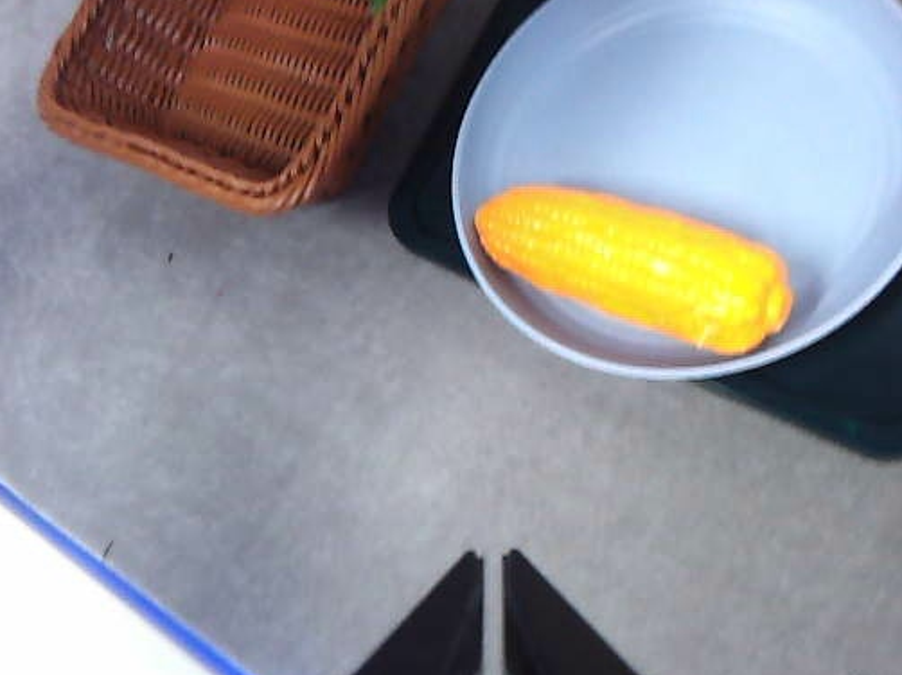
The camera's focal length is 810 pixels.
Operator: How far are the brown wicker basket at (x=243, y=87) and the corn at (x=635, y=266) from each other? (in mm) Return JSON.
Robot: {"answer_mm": 268}
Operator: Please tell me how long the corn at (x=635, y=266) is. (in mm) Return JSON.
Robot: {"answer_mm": 139}
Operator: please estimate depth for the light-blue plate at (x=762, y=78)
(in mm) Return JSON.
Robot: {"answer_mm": 359}
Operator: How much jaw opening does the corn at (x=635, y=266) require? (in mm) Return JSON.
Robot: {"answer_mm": 46}
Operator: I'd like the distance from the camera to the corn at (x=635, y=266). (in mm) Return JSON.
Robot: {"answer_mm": 312}
